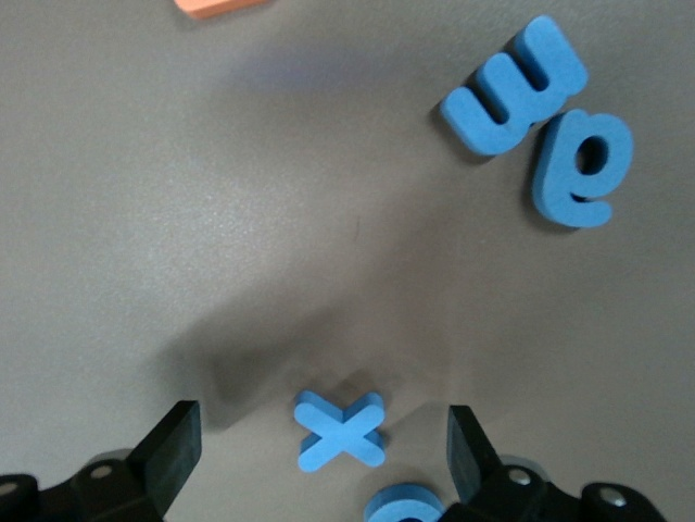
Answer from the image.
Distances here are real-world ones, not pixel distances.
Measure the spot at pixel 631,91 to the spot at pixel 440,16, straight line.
~0.062 m

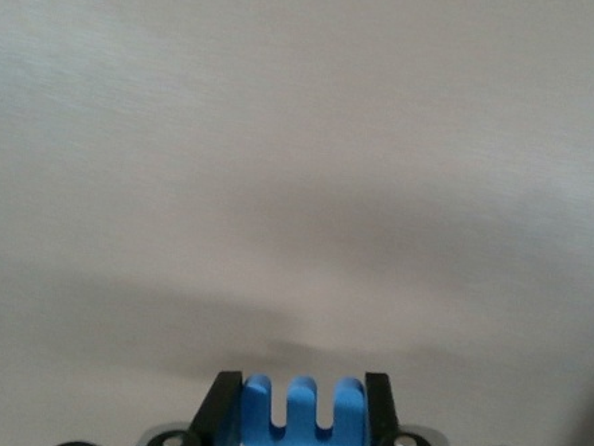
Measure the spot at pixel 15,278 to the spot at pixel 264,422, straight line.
~0.110 m

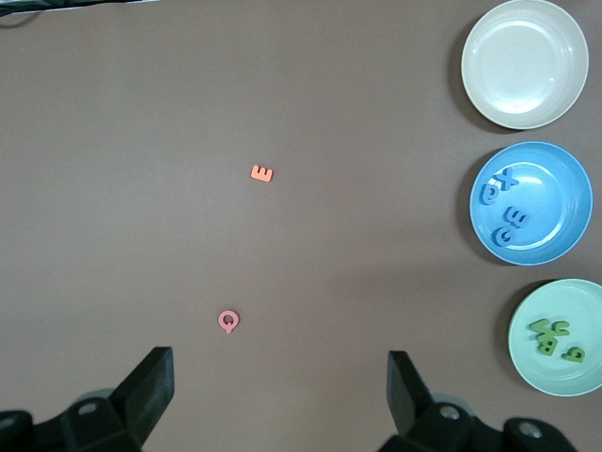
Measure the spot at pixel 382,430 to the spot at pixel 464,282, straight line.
~0.293 m

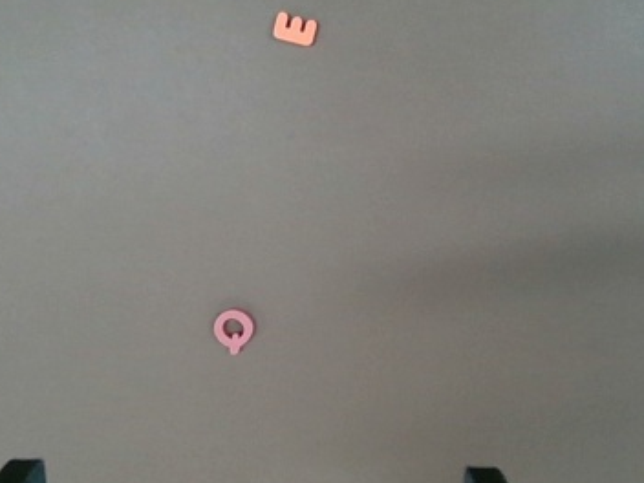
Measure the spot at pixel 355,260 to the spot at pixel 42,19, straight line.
~0.321 m

